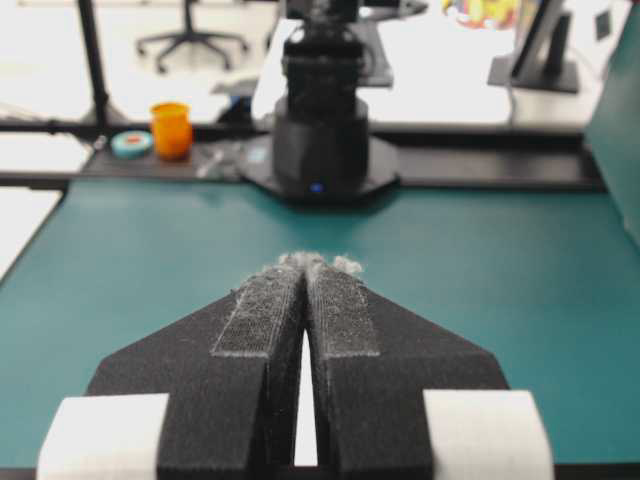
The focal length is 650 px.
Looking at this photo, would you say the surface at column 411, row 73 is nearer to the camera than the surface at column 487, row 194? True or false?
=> False
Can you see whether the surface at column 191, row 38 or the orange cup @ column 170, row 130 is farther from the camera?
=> The surface at column 191, row 38
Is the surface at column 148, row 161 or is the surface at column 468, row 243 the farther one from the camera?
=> The surface at column 148, row 161
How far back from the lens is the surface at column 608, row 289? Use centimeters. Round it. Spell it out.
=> Sixty-seven centimetres
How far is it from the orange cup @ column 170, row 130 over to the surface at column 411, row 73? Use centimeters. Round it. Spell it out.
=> Sixty-one centimetres
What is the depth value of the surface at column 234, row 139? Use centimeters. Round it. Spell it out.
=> One hundred centimetres
